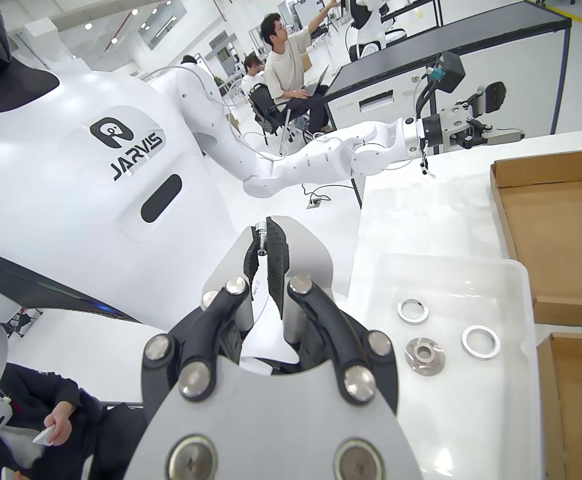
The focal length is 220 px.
Input: Before I do anything, I need to know how wide the round metal flange at [425, 355] is.
A. 56mm
B. 26mm
Output: A
Input: Could you tell me how far apart the round metal flange at [425, 355] and the small threaded bolt at [261, 227] really are?
A. 362mm
B. 177mm
Output: A
Input: I'd like the distance from the camera to the small threaded bolt at [261, 227].
A. 130mm
B. 85mm
Output: A
